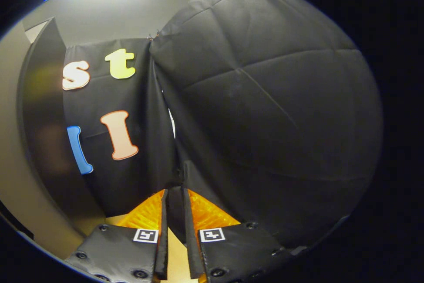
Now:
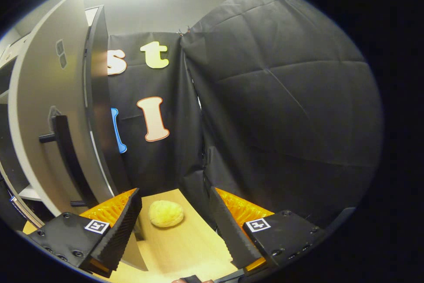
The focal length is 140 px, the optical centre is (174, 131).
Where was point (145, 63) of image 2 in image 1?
[109, 74]
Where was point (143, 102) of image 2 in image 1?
[106, 117]
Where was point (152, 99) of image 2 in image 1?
[117, 114]
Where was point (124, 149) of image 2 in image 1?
[90, 169]
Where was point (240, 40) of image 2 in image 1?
[207, 38]
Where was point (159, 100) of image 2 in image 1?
[125, 114]
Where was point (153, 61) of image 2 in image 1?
[118, 71]
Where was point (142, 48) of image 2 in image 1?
[106, 57]
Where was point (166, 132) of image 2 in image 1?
[135, 149]
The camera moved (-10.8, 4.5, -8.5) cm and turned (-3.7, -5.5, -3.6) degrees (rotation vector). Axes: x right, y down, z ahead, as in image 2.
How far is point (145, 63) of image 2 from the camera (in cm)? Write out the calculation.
Same point in image 1: (109, 74)
Lens distortion: too large to triangulate
Estimated depth ≈ 83.8 cm
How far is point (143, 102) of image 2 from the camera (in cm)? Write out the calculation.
Same point in image 1: (106, 117)
Lens distortion: too large to triangulate
Estimated depth ≈ 84.7 cm
